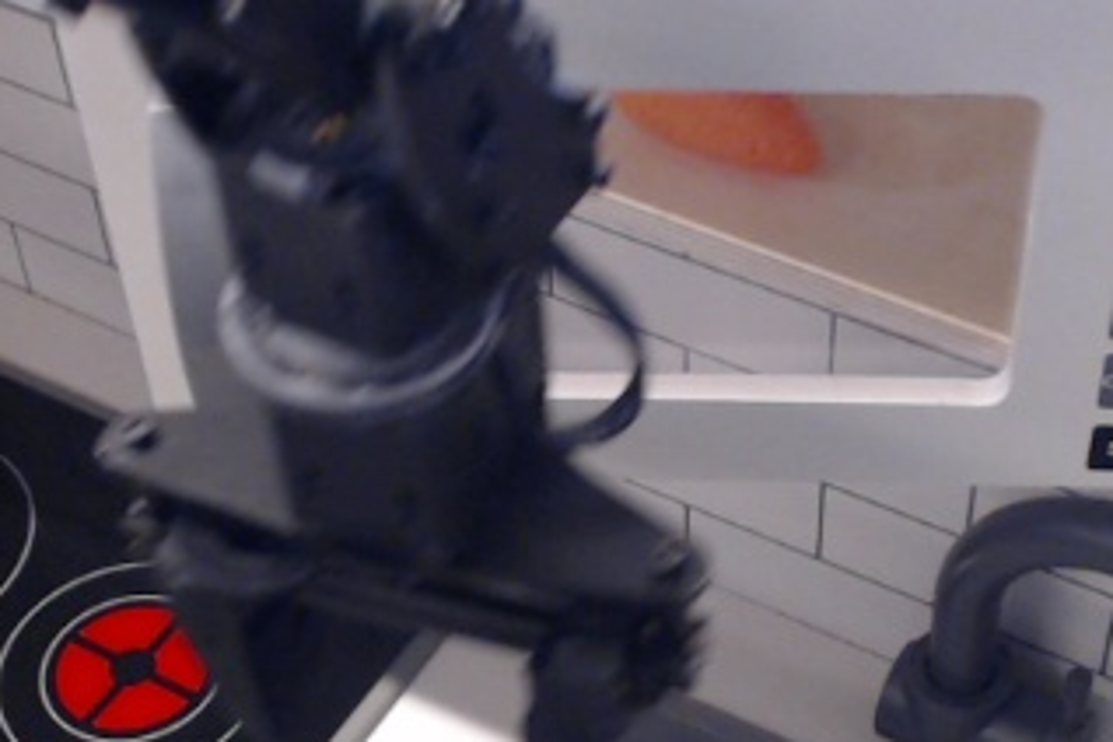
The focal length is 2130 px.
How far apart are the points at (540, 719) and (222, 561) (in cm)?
6.0
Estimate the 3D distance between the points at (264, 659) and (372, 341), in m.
0.11
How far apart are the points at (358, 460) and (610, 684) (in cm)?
5.6
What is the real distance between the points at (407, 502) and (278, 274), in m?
0.04
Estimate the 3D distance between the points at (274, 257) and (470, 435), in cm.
5.0
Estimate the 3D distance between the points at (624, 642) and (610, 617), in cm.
0.5
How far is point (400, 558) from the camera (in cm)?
33.6
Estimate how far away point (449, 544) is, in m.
0.33
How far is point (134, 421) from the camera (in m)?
0.36
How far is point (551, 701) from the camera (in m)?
0.34
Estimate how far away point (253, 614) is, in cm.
37.5
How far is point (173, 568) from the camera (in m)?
0.36
